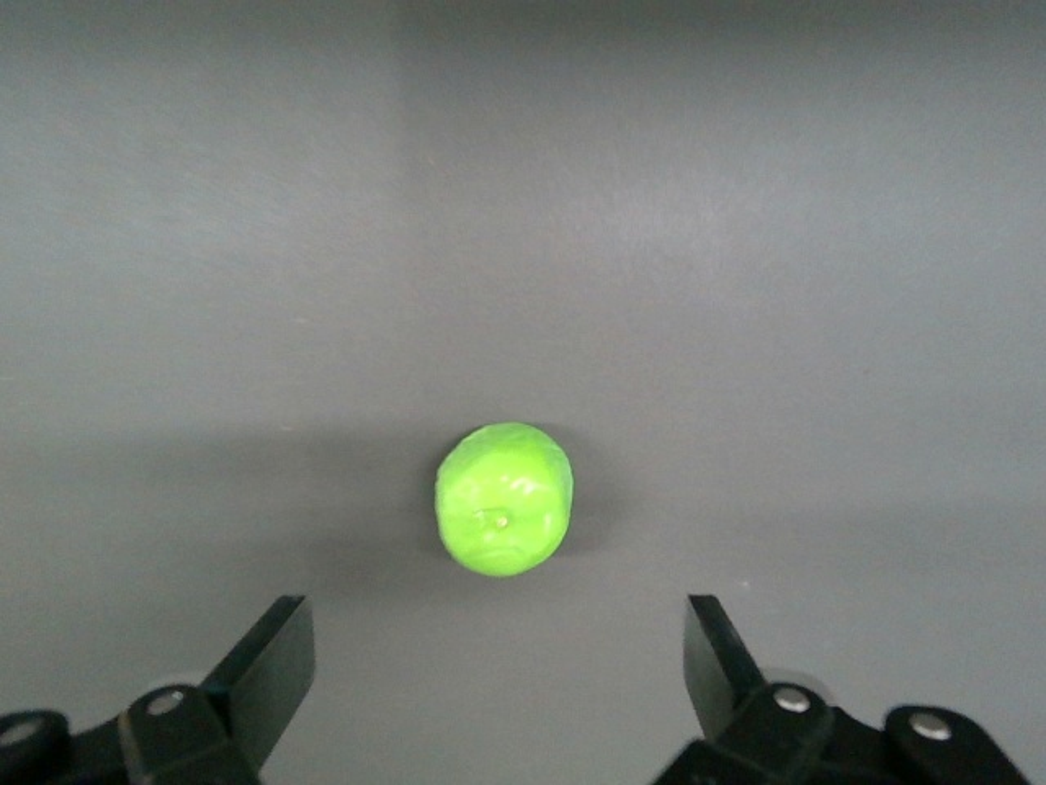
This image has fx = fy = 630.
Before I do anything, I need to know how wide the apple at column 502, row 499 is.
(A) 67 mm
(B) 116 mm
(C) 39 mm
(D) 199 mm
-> (A) 67 mm
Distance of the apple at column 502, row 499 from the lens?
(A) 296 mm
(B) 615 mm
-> (A) 296 mm
